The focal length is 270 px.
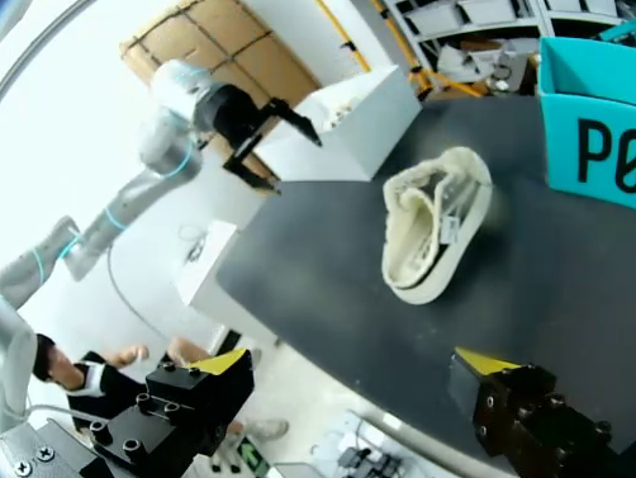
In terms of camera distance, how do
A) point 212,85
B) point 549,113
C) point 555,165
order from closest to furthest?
point 549,113 < point 555,165 < point 212,85

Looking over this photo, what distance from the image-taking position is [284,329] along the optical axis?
17.59 inches

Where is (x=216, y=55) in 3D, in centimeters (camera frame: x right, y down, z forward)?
(-63.5, -108.4, 122.9)

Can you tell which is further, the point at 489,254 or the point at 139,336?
the point at 139,336

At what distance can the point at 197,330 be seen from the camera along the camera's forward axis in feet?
5.20

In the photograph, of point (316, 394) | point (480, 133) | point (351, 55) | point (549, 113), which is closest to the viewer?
point (549, 113)

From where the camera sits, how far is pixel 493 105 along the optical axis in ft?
1.50

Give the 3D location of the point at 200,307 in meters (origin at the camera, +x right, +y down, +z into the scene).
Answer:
(-0.587, 0.323, 1.210)

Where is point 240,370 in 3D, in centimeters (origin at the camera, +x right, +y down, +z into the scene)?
(-3.2, 5.0, 9.2)

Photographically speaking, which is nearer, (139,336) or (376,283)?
(376,283)

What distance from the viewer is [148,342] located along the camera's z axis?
4.543 feet

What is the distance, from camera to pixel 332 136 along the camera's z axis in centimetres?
48.9

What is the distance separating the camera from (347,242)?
47.6cm

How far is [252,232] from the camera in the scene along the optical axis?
0.76 metres

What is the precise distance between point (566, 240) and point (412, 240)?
214 millimetres

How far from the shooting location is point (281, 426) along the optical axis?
1110 millimetres

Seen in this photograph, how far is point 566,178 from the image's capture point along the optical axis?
9.37 inches

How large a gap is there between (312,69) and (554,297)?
1978 millimetres

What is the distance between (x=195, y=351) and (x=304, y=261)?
3.732 ft

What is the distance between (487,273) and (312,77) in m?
1.79

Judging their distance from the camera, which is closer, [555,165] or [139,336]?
[555,165]

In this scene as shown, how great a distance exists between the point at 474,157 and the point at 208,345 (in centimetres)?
184.6

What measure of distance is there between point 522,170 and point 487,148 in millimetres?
94
